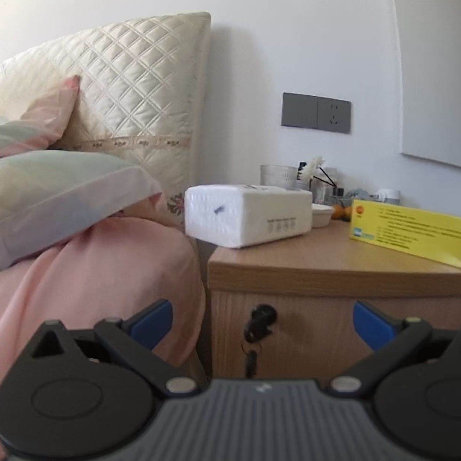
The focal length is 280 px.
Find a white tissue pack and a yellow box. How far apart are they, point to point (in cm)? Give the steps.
White tissue pack: at (233, 216), depth ≈ 26.1 cm
Yellow box: at (439, 237), depth ≈ 26.4 cm
Offset across the image ≈ 22.0 cm
Depth offset = 26.4 − 26.1 = 0.3 cm
Straight-line distance = √(offset across the image² + depth offset²) = √(22.0² + 0.3²) = 22.0 cm
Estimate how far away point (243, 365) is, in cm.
25.1
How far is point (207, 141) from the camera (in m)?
0.633
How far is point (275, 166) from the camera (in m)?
0.544
